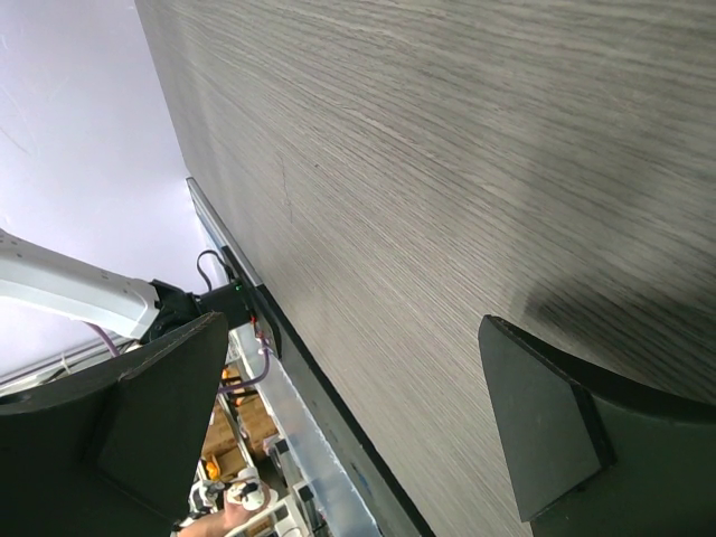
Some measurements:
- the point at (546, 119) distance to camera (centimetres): 11.3
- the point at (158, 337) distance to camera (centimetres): 53.5
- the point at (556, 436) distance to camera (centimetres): 9.1
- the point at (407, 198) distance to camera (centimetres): 18.5
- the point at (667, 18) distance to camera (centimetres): 8.3
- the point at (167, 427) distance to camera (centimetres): 10.3
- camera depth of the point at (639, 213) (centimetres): 10.1
